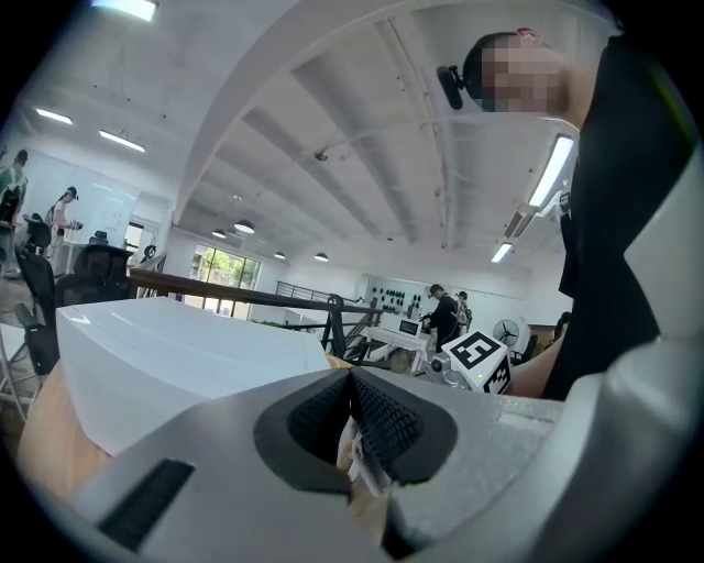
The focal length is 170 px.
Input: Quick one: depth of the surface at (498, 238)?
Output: About 350.6 cm.
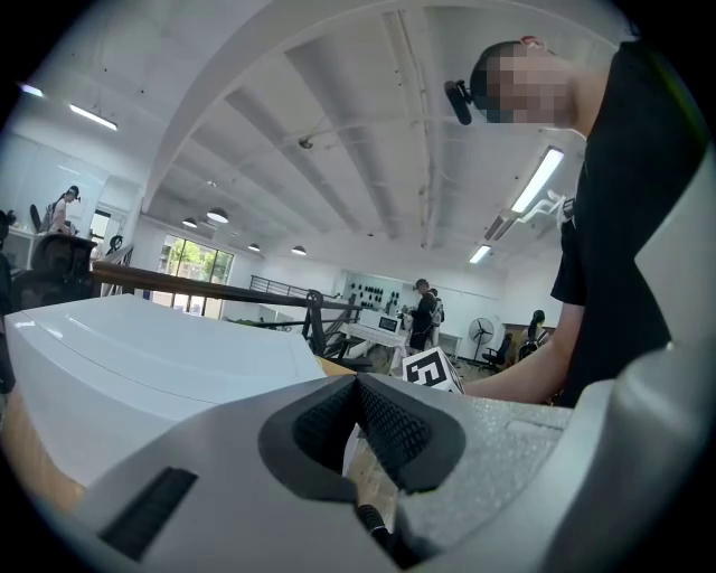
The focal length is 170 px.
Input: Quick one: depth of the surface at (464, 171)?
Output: About 223.4 cm.
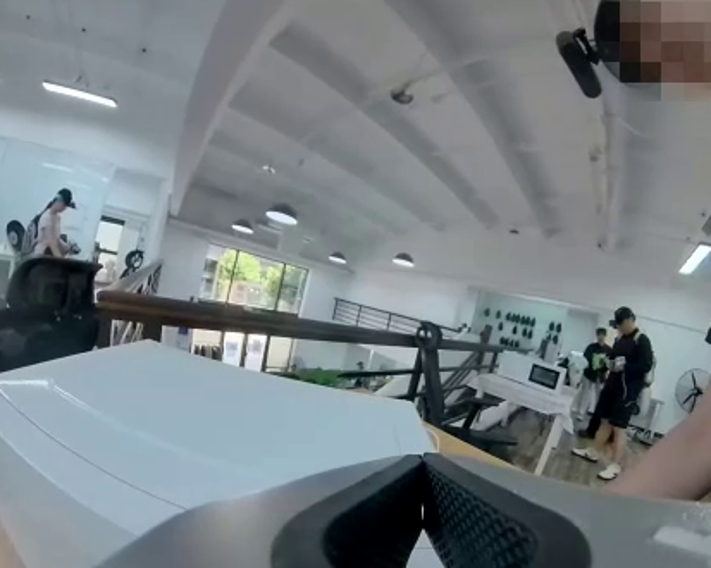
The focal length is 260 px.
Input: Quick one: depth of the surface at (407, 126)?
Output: About 331.8 cm.
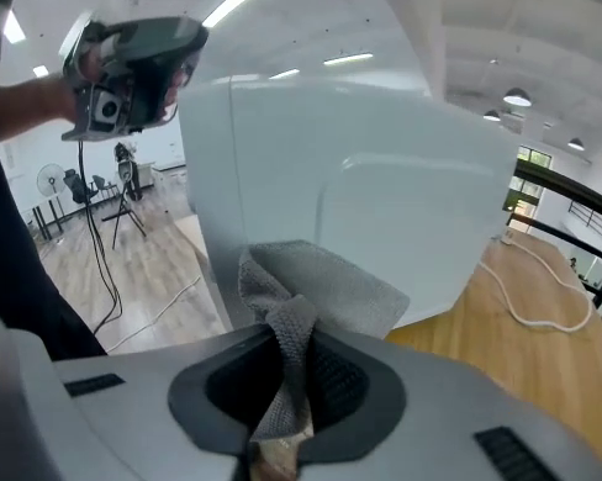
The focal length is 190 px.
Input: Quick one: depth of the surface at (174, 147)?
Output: About 411.2 cm.
